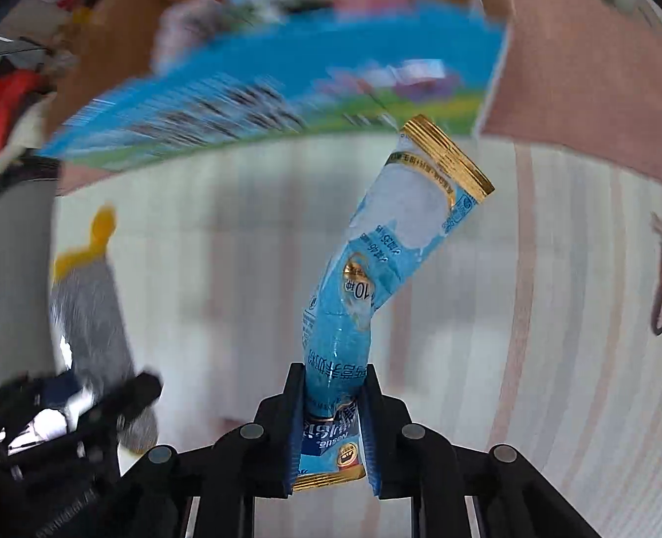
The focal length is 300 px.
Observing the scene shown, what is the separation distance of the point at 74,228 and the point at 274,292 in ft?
1.13

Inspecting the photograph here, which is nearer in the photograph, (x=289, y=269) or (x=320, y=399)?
(x=320, y=399)

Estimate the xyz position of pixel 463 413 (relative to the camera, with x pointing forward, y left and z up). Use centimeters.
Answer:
(18.7, -9.6, -10.3)

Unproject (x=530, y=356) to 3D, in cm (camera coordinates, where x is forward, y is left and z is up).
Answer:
(17.5, -14.1, -5.8)

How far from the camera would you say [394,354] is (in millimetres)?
202

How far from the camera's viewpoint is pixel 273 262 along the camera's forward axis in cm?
22.7

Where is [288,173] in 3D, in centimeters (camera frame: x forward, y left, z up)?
(22.5, 3.3, 7.3)

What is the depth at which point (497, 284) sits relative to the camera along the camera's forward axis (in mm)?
184

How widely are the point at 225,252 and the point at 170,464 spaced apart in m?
0.20

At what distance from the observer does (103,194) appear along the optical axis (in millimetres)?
294

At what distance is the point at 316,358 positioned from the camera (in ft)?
0.32

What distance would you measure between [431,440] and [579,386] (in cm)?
19.5

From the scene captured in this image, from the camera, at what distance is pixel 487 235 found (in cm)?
18.6

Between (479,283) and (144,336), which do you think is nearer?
(479,283)

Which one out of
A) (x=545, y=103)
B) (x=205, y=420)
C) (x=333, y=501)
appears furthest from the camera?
(x=205, y=420)

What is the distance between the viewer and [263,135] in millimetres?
224

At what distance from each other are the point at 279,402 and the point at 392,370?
0.13 m

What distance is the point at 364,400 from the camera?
9.2 cm

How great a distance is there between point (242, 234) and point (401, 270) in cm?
16.6

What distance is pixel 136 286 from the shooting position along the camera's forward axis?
0.891 ft

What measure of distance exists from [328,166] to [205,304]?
151 millimetres

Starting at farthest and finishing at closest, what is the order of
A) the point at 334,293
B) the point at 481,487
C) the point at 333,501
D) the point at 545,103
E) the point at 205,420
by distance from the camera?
the point at 205,420 > the point at 333,501 > the point at 545,103 > the point at 334,293 > the point at 481,487
